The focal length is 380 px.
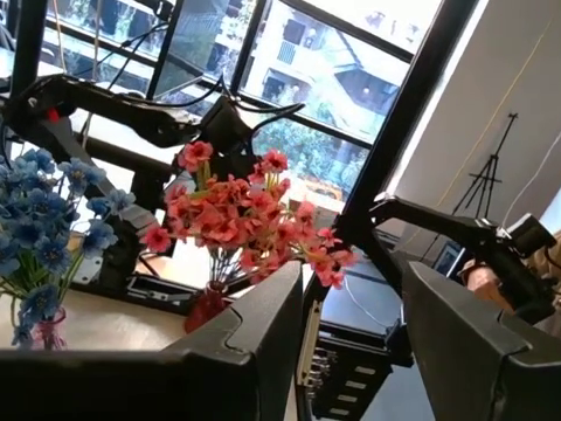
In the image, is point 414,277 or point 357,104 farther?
point 357,104

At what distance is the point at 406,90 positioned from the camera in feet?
1.868

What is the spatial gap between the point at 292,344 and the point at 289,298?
15 mm

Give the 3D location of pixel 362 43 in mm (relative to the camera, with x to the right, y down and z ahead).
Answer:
(635, -1277, 2853)

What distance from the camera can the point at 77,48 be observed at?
277.1cm

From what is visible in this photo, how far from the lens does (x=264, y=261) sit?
18.50 inches

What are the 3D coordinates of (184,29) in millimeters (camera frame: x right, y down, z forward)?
(-225, -426, 919)

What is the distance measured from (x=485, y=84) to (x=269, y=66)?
162.4 centimetres

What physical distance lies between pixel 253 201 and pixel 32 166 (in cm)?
23.3

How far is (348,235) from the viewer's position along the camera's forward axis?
672 millimetres

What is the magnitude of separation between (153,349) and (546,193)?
3.165 m

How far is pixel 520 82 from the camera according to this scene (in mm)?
2564

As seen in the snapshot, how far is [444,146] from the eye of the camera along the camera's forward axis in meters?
2.837

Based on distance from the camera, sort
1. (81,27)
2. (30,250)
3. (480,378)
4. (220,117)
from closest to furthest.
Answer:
(480,378)
(30,250)
(220,117)
(81,27)

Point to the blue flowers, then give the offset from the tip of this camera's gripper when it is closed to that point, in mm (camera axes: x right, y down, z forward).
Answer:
[36, 222], offset (-247, -9, 266)

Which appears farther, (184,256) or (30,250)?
(184,256)

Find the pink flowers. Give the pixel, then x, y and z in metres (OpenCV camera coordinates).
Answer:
(239, 216), at (-0.050, 0.008, 0.481)

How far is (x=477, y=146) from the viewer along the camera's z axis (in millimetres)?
2789

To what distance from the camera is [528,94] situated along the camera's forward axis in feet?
8.453
